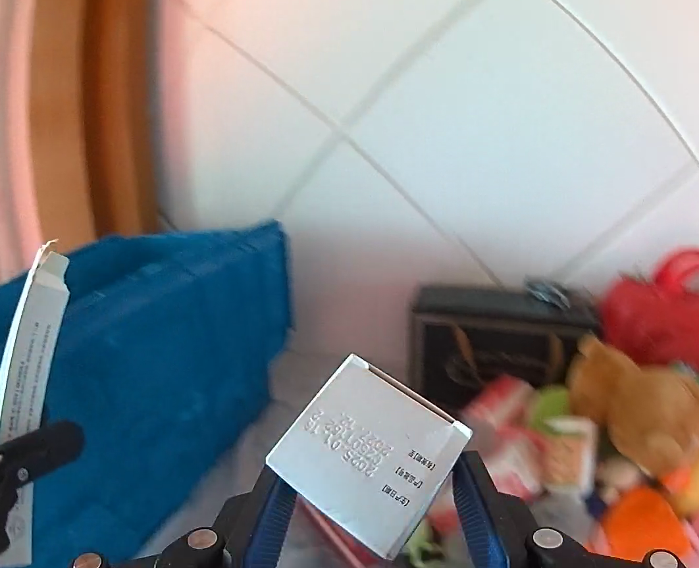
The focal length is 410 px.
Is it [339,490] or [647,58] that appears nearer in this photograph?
[339,490]

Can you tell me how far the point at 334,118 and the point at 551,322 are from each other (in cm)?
47.2

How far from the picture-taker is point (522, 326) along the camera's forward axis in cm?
50.6

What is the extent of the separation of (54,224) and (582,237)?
44.54 inches

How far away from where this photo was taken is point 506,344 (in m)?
0.521

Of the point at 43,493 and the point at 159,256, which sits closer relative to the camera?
the point at 43,493

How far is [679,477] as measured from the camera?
267 millimetres

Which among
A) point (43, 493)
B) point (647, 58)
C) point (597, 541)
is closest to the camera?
point (43, 493)

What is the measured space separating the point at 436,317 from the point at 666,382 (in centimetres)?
32.0

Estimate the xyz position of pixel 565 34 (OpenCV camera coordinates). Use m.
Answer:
(0.310, -0.399, 0.466)

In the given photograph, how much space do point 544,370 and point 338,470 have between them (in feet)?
1.676

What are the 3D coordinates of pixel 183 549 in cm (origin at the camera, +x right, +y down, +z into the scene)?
(-3.4, 4.9, 6.1)

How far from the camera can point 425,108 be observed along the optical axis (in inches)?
23.32

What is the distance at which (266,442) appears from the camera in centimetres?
55.5

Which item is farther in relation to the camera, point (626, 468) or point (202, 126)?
point (202, 126)

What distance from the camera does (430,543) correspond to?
1.062 feet

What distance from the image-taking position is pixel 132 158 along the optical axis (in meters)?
0.716

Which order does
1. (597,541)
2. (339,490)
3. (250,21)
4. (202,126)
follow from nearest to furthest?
(339,490)
(597,541)
(250,21)
(202,126)

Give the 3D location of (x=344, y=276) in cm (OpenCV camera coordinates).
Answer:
(-0.9, -1.4, 73.8)

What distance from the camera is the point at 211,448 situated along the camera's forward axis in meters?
0.477

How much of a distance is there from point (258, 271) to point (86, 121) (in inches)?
23.95

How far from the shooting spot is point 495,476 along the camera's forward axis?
1.066 ft

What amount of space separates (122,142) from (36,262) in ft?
2.469
